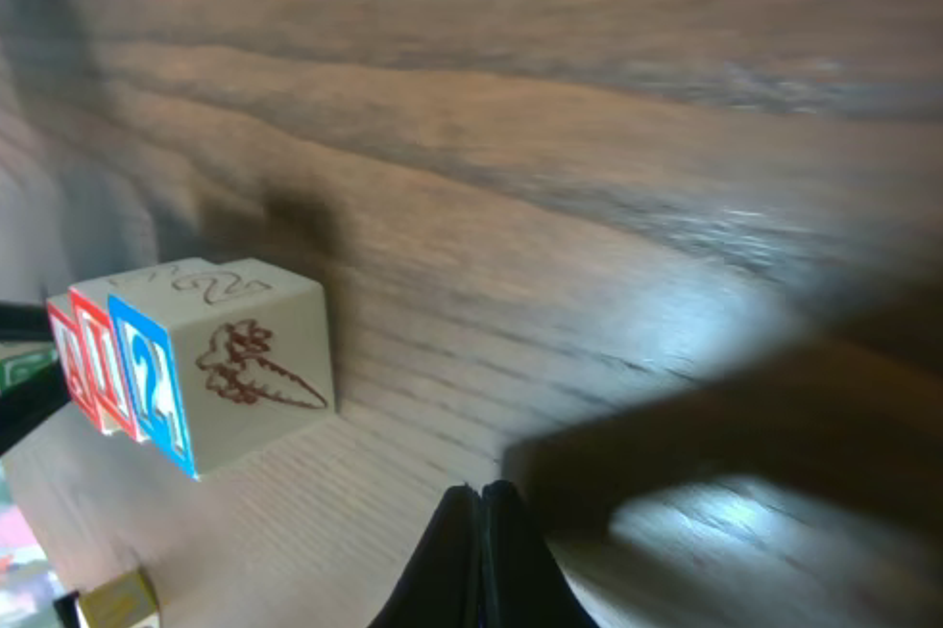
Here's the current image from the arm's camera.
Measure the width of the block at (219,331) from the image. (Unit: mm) 37
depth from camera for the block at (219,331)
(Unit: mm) 105
